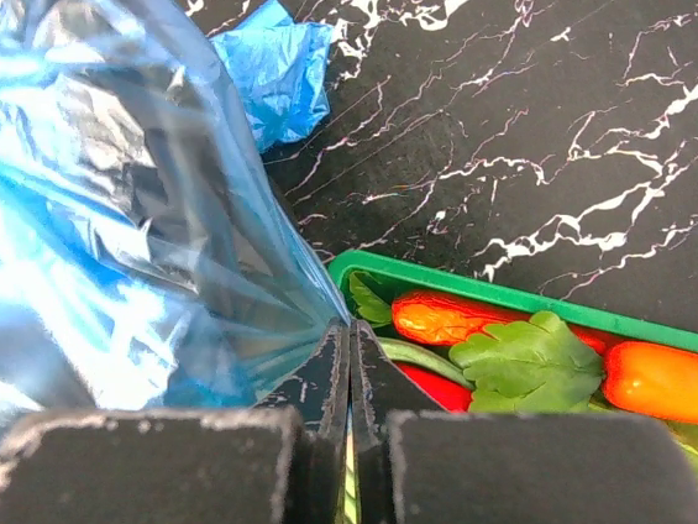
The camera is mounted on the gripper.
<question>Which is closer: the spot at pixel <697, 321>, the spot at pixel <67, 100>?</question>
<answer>The spot at pixel <67, 100>.</answer>
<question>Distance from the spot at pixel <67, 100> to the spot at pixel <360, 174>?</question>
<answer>Around 0.254 m.</answer>
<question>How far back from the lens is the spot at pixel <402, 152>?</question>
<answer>Around 0.375 m.</answer>
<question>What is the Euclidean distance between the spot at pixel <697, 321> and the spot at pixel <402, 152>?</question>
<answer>Around 0.259 m.</answer>
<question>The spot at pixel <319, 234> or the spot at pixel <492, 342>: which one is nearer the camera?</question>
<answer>The spot at pixel <492, 342>.</answer>
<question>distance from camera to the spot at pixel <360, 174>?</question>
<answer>Around 0.377 m.</answer>
